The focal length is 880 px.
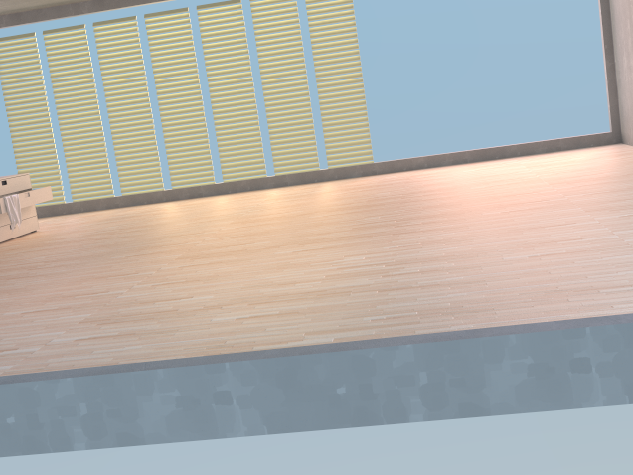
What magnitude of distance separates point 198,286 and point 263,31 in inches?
240

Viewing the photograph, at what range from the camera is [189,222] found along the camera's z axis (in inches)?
314

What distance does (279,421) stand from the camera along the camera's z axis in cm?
265

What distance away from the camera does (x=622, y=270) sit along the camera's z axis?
12.2 feet

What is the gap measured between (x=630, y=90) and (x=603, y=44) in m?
0.88

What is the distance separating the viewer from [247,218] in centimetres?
765

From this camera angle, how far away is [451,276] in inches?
161

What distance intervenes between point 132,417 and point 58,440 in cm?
26

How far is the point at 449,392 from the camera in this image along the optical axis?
2571mm

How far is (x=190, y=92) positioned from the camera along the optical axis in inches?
411

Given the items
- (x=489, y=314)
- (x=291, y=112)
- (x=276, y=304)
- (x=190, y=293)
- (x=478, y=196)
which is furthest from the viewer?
(x=291, y=112)

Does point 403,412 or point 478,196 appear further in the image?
point 478,196

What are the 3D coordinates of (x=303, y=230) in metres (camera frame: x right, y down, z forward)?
(-0.09, -0.05, 6.38)

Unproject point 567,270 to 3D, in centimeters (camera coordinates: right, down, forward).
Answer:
(110, 15, 387)

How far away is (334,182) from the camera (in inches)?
395

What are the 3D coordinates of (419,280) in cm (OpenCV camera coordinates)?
(48, 20, 409)

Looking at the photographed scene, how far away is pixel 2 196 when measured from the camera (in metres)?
8.76

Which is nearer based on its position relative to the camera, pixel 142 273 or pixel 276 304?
pixel 276 304

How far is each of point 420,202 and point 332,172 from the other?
3.37 m

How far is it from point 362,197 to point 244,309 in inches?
164

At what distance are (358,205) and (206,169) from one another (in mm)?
3546

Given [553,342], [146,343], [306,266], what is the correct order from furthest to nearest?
[306,266] > [146,343] > [553,342]

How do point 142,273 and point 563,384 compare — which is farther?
point 142,273
